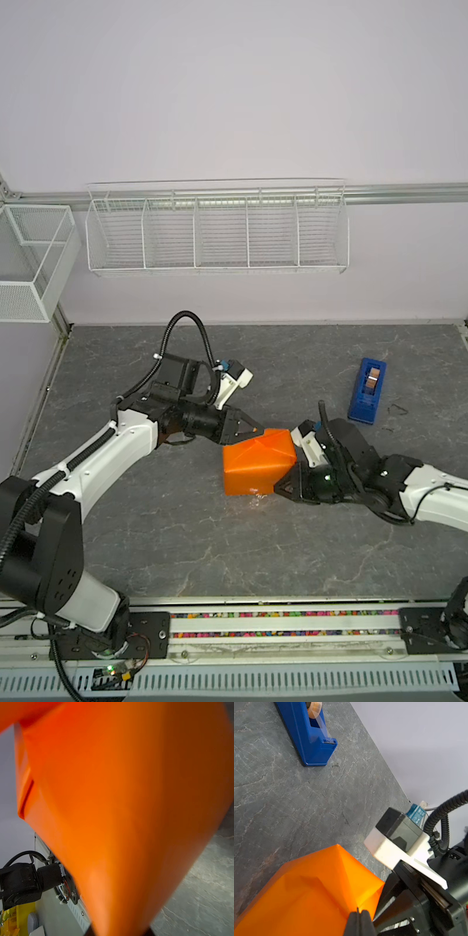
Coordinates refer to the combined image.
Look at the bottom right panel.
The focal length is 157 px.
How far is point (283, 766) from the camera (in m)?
0.293
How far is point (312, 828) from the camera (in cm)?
29.7
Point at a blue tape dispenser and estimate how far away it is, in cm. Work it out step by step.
Pixel: (308, 731)
Endpoints: (289, 734), (324, 719)
Apparent span = √((324 - 289)² + (734 - 719)²) = 38 px
Real span ≈ 7.6 cm
Depth = focal length × real span / apparent span = 157 × 7.6 / 38 = 31.4 cm
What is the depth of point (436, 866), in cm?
18.7
